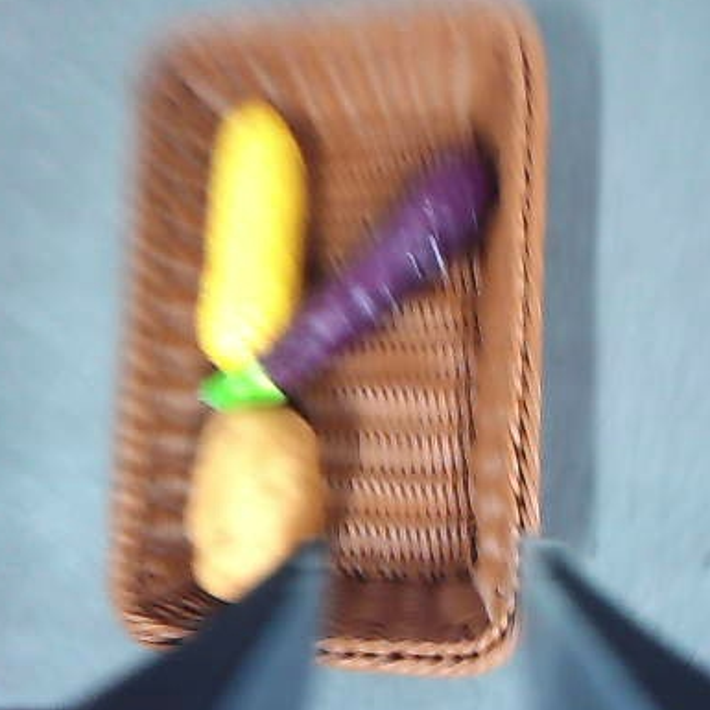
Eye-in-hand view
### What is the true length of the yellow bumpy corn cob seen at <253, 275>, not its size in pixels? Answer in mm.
132

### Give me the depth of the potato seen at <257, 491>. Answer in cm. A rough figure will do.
36

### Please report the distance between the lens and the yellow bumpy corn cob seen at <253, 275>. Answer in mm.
388

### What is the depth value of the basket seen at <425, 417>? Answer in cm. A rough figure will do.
41

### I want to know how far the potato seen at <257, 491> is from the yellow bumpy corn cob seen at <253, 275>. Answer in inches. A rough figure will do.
4

